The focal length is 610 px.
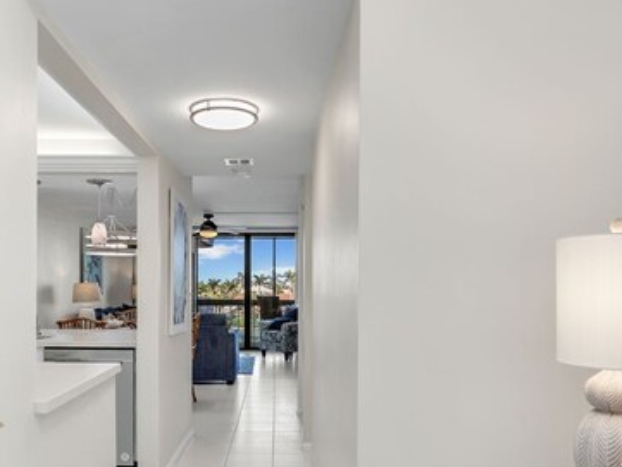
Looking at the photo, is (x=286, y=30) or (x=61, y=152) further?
(x=61, y=152)

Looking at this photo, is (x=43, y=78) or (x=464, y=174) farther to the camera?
(x=43, y=78)

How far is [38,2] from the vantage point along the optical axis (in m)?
2.02

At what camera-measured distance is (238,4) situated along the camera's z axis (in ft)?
6.85

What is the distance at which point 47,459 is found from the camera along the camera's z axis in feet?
6.54

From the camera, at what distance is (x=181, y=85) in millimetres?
2913

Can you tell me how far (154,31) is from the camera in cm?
229

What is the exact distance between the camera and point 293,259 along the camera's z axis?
12.8 m

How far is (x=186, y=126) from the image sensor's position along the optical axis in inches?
143

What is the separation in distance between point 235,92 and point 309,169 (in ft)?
5.93

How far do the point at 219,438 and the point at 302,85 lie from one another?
3.61 meters

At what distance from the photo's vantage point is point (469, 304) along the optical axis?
1792 millimetres

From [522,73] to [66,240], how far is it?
797cm

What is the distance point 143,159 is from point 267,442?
269 cm

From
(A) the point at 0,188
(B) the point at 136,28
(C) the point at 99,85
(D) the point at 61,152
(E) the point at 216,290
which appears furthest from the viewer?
(E) the point at 216,290

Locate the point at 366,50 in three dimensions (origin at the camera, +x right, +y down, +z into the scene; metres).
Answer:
(0.16, -0.53, 1.83)

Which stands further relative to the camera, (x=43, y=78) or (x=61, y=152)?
(x=61, y=152)

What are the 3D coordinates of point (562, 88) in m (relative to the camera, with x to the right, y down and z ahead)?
(0.73, -0.42, 1.86)

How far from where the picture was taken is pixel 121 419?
14.1 ft

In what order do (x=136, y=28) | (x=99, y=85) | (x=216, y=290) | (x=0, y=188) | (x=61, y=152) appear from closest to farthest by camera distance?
(x=0, y=188), (x=136, y=28), (x=99, y=85), (x=61, y=152), (x=216, y=290)

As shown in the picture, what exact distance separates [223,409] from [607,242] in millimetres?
5964

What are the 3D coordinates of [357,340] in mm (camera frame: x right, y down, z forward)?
(133, 314, 1783)
